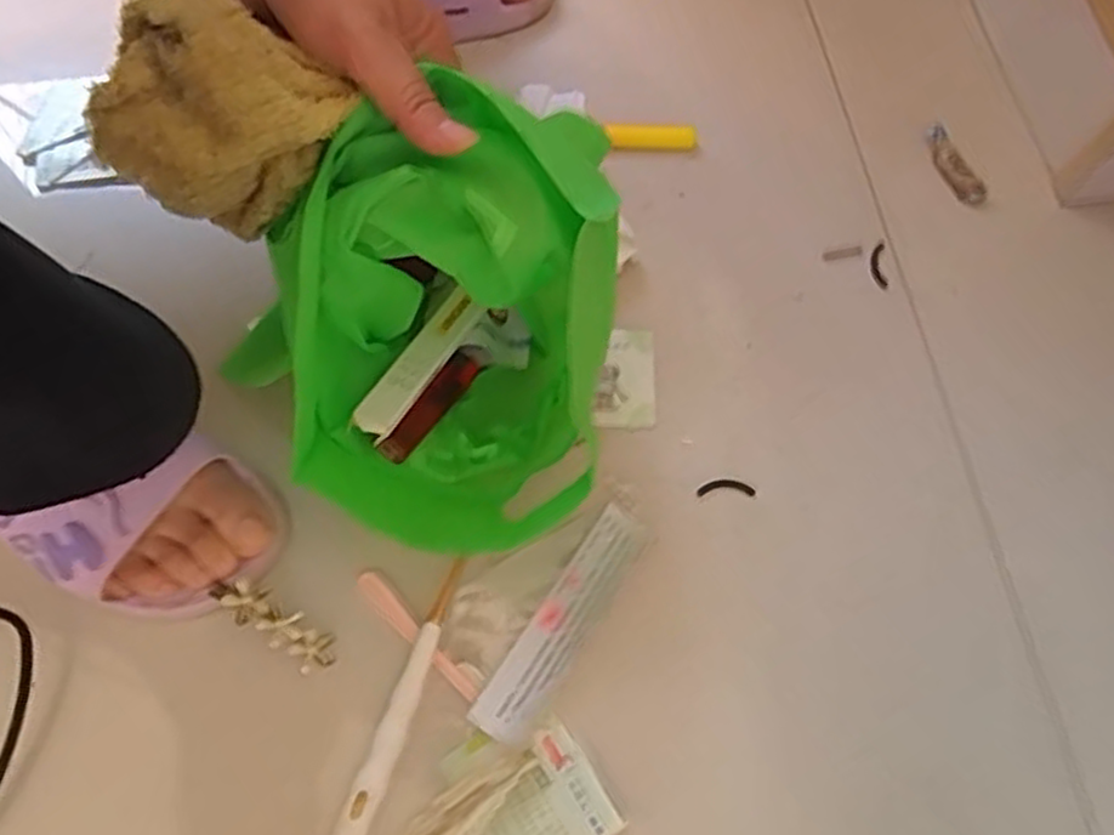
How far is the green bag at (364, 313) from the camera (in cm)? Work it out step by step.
Edges: (439, 64), (439, 553)
Actual size ≈ 21.7 cm
Apparent size = 553 - 64 = 489 px
Focal length ≈ 850 px
Distance = focal length × actual size / apparent size = 850 × 21.7 / 489 = 37.7 cm
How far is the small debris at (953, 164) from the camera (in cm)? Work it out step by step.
Edges: (927, 130), (981, 204)
Actual size ≈ 5.8 cm
Apparent size = √((981 - 927)² + (204 - 130)²) = 92 px
Distance = focal length × actual size / apparent size = 850 × 5.8 / 92 = 53.6 cm
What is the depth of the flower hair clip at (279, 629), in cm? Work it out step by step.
Edges: (222, 581), (332, 664)
Actual size ≈ 6.6 cm
Apparent size = √((332 - 222)² + (664 - 581)²) = 138 px
Distance = focal length × actual size / apparent size = 850 × 6.6 / 138 = 40.7 cm
